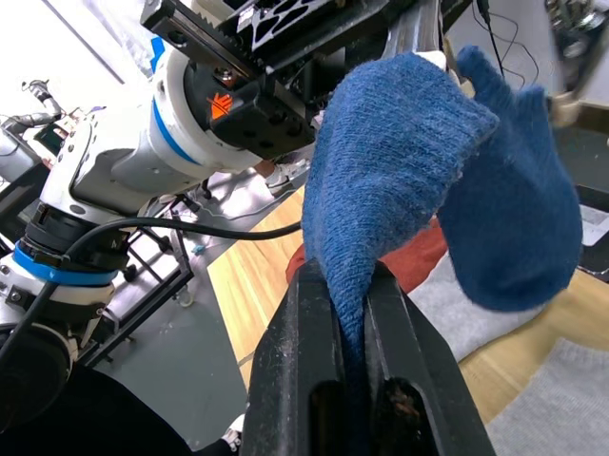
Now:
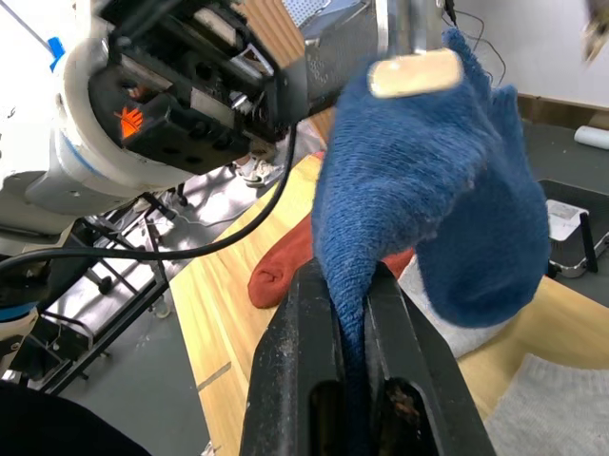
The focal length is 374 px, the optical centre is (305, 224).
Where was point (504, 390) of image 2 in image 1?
[536, 370]
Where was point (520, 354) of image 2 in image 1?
[552, 338]
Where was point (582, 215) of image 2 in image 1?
out of view
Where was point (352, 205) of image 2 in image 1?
moved
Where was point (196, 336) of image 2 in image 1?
[236, 317]
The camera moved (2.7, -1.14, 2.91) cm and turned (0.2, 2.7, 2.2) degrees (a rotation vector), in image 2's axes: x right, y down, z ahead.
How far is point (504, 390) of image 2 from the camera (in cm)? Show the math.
In image 1: (536, 370)
Lens distortion: small
With the camera's turn undone = (536, 370) rotated by (-0.2, -2.7, -2.2) degrees = (518, 359)
Shift in y = 359 - 390 = -31 px
Pixels from centre = 359 - 224 = 135 px
Depth = (focal length * move down - pixels from centre * move ahead) / shift = (374 * (-1.14) - 135 * 2.91) / (-31) = (-426.36 - 392.85) / (-31) = -819.21 / (-31) = 26.4 cm
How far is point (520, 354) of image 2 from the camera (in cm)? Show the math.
In image 1: (552, 338)
Lens distortion: small
With the camera's turn undone = (552, 338) rotated by (-0.2, -2.7, -2.2) degrees = (532, 327)
Shift in y = 327 - 354 = -27 px
Pixels from centre = 327 - 224 = 103 px
Depth = (focal length * move down - pixels from centre * move ahead) / shift = (374 * (-1.14) - 103 * 2.91) / (-27) = (-426.36 - 299.73) / (-27) = -726.09 / (-27) = 26.9 cm
